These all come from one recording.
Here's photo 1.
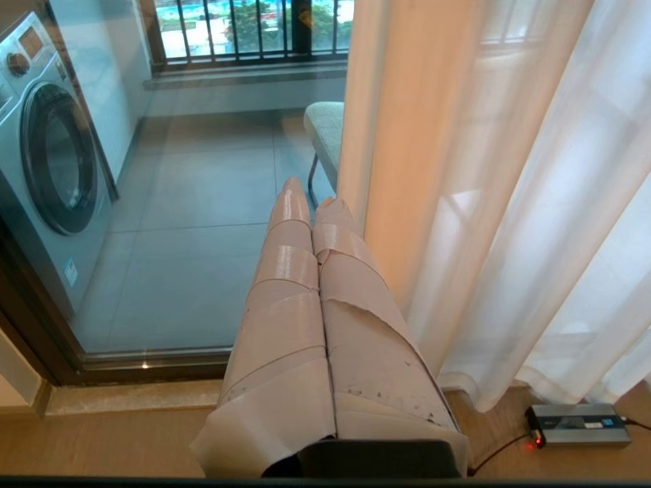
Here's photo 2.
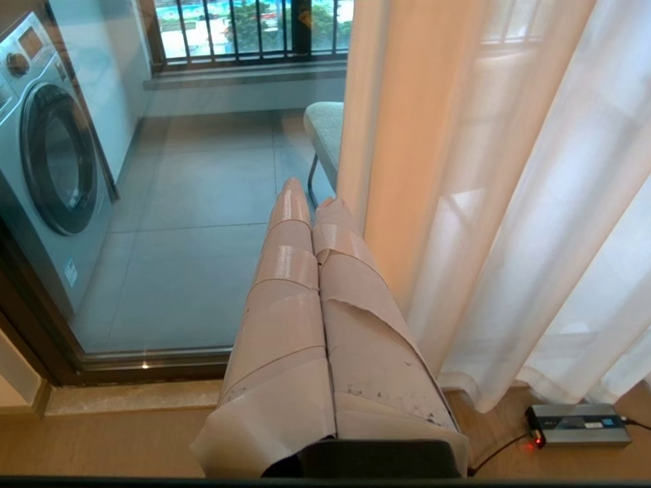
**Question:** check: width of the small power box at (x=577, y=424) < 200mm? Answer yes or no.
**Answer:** Yes

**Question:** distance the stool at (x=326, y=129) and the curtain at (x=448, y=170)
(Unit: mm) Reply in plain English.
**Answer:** ~225mm

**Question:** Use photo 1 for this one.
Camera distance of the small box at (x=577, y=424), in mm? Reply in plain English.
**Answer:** I'd estimate 1167mm.

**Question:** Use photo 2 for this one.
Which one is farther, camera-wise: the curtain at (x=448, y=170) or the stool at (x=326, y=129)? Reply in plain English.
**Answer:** The stool is the farther one.

